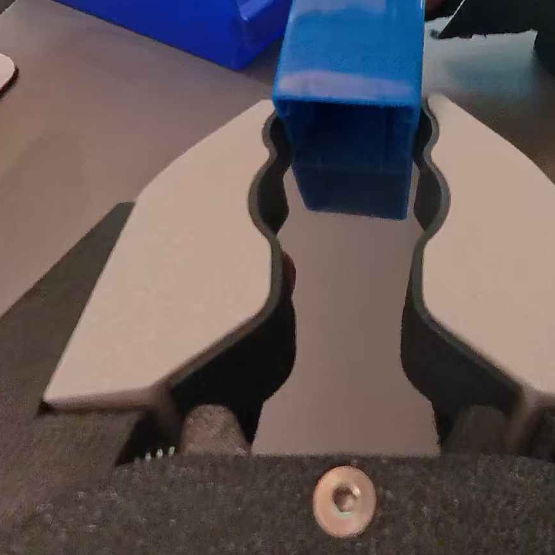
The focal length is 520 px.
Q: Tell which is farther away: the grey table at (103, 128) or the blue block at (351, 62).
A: the grey table
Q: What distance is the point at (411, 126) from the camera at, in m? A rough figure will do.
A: 0.11 m
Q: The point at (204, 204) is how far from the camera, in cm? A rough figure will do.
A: 9 cm
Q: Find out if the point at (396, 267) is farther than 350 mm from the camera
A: no
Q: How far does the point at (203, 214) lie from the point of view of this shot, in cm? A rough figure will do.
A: 9 cm
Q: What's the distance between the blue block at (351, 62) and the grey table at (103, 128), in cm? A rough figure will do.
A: 27 cm
